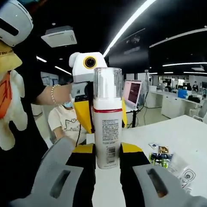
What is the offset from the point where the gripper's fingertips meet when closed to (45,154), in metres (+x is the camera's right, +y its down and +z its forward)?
(-0.195, 0.099, 0.076)

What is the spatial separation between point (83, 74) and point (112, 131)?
0.134 metres

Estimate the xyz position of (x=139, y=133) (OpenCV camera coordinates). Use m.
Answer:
(0.256, 0.219, 0.593)

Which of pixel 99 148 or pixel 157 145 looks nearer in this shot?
pixel 99 148

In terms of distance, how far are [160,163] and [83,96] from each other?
0.442 m

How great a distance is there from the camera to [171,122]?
0.698m

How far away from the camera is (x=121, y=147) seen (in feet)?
0.311

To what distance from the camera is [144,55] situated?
51.6 cm

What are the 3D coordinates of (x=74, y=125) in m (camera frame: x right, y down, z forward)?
(-0.288, 0.217, 0.848)

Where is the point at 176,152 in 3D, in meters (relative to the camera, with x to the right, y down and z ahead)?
(0.400, 0.276, 0.326)

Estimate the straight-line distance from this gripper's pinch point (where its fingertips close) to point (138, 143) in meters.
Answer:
0.452

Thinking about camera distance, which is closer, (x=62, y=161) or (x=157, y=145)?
(x=62, y=161)

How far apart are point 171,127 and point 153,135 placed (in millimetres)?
247

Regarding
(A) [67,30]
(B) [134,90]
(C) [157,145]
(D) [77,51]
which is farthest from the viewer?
(D) [77,51]

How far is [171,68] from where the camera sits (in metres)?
4.210

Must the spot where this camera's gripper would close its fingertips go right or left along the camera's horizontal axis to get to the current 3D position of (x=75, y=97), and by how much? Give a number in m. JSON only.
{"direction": "left", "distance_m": 0.062}

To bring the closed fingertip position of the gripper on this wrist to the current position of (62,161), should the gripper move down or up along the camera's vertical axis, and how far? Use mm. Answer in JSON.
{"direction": "down", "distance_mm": 140}

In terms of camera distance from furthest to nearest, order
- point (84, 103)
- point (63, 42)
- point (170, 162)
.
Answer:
point (63, 42) > point (170, 162) > point (84, 103)

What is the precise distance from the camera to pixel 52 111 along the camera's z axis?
833mm

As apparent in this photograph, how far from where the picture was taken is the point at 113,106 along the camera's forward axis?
0.084 meters

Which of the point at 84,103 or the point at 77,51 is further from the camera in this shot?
the point at 77,51

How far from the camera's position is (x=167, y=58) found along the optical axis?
3474 mm

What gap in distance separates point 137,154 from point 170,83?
19.640 ft

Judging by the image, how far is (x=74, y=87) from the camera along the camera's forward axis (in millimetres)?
171

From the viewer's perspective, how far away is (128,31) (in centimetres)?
215.5

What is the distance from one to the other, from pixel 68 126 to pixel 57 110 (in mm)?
198

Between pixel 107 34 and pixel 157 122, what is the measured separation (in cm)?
315.0
